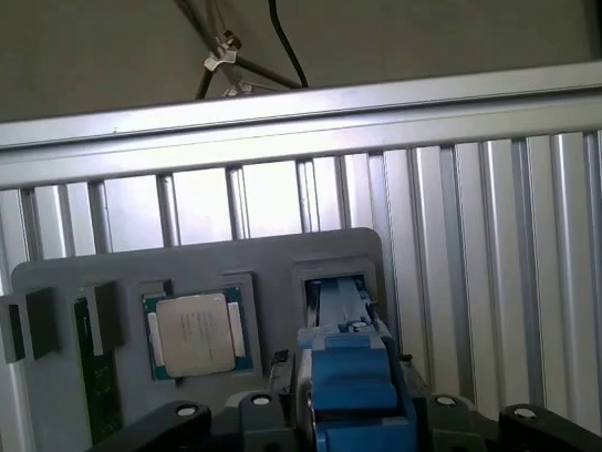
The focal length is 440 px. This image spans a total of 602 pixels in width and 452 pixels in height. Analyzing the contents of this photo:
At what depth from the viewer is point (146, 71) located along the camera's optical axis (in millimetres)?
1060

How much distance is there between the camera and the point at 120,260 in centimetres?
23.6

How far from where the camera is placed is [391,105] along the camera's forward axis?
0.801 ft

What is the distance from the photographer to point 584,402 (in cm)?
24.3

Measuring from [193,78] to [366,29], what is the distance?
0.426 meters

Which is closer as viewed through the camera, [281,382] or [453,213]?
[281,382]

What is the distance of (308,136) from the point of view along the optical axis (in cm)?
24.5

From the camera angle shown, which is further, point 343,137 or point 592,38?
point 592,38

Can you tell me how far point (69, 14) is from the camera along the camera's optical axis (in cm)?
106.9

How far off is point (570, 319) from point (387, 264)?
10.9 centimetres

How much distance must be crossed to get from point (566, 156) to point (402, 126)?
9.4cm

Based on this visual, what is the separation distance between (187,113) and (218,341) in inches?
4.95

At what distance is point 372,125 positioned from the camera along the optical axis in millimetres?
244

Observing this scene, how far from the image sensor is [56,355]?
0.238 m

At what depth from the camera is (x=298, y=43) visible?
40.89 inches

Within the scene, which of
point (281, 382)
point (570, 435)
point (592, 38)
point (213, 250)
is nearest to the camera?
point (570, 435)

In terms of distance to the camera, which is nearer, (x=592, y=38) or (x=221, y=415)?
(x=221, y=415)

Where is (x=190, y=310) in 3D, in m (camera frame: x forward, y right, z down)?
(0.226, -0.057, 0.044)

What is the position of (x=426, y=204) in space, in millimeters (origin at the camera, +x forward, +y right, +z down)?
(245, 70, -12)

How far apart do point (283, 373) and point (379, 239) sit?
0.115 meters

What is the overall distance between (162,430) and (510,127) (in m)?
0.232

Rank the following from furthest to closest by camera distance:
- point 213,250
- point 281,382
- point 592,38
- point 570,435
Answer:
point 592,38 > point 213,250 > point 281,382 > point 570,435

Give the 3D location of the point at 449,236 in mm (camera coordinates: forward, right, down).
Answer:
(246, 84, 6)
